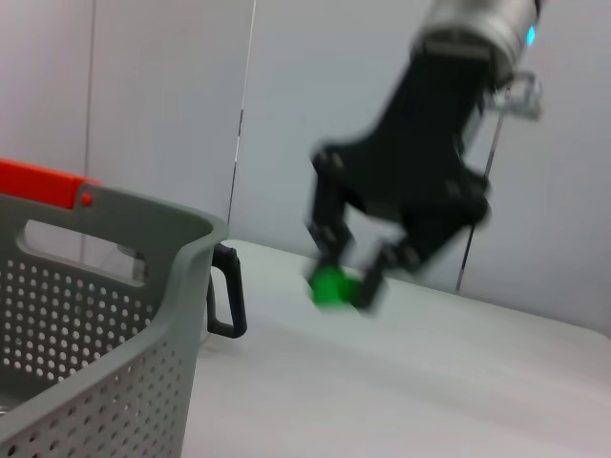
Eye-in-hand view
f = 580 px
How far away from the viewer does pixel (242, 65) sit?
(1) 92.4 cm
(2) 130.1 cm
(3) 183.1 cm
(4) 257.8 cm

(1)

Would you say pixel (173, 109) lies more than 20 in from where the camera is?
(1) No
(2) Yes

(2)

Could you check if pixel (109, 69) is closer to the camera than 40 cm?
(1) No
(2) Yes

(1)

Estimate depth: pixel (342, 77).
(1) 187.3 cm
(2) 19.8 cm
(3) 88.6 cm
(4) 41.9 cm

(3)

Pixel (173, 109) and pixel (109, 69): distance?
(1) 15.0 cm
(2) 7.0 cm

(1)

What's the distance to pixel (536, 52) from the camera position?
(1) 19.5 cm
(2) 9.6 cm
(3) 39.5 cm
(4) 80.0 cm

(4)

